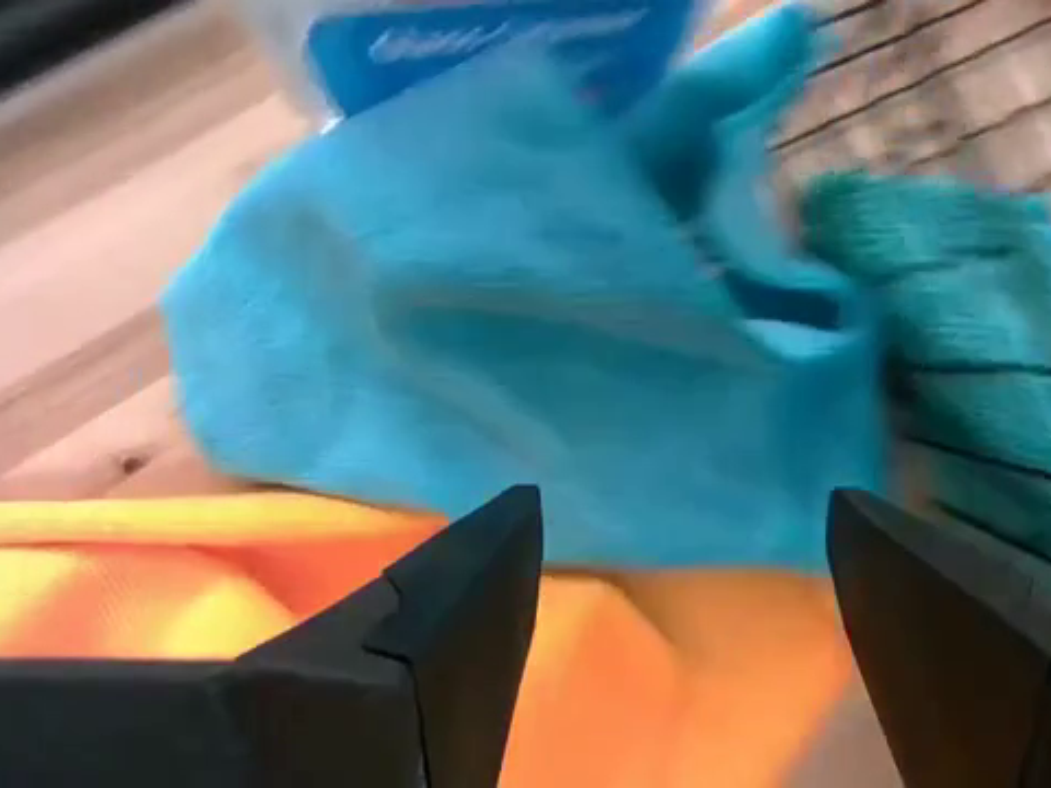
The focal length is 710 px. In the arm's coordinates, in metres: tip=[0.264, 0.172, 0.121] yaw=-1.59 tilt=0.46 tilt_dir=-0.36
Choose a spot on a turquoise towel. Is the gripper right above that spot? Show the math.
Turquoise towel: pixel (460, 327)
Where the gripper would land: (618, 498)
Offset right in the image: about -0.041 m
Offset up in the image: about 0.041 m
Image right, in the arm's axes = (cos(yaw), sin(yaw)) = (cos(-1.59), sin(-1.59)) = (-0.019, -1.000)
Image up, in the arm's axes = (-sin(yaw), cos(yaw)) = (1.000, -0.019)
Move = offset right * image right + offset up * image up = -0.041 * (-0.019, -1.000) + 0.041 * (1.000, -0.019) = (0.042, 0.040) m
Target = tip + move = (0.264, 0.172) + (0.042, 0.040) = (0.306, 0.212) m
Length of the move = sqrt(0.042^2 + 0.040^2) = 0.058 m
Lined up (within 0.02 m)? 0.058 >= 0.02, so no
